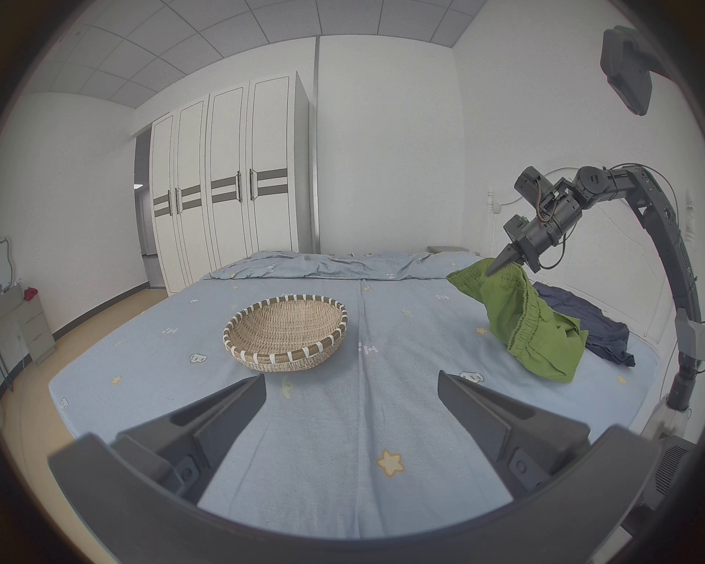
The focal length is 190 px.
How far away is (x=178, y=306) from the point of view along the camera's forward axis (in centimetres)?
59.8

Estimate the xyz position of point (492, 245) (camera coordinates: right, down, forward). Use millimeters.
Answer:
(1112, -292, 1289)

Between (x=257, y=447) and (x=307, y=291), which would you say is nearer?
(x=257, y=447)

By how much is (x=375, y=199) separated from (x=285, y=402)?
184.4 centimetres

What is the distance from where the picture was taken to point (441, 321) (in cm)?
52.6

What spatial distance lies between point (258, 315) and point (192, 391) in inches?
9.80

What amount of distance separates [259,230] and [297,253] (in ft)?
1.348

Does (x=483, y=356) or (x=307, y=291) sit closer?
(x=483, y=356)

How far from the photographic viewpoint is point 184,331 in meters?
0.447

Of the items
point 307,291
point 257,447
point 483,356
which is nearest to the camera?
point 257,447

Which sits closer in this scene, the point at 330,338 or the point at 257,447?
the point at 257,447

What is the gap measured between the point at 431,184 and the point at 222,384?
212.7cm

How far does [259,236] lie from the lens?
1.377 m

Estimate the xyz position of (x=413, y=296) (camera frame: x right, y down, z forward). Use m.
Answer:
(0.230, 0.051, 0.700)

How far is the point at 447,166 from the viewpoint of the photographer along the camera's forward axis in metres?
1.643

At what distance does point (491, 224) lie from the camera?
4.176 ft

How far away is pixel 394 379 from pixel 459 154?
2230 millimetres

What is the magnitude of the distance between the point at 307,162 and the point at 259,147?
0.546 metres

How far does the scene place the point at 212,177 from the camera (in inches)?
47.29

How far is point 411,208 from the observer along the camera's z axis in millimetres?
1797

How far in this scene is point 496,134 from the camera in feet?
3.413

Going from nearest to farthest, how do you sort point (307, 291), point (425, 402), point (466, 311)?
point (425, 402), point (466, 311), point (307, 291)

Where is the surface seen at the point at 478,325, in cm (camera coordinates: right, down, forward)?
(36.8, 12.6, 48.8)
